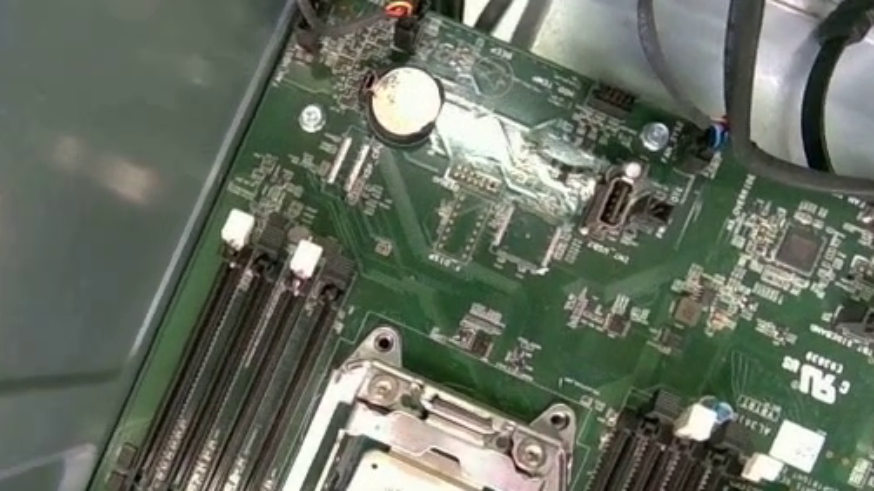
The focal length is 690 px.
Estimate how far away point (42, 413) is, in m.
0.157
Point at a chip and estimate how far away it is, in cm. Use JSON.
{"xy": [800, 249], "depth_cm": 19.9}
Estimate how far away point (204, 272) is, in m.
0.205
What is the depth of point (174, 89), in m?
0.151
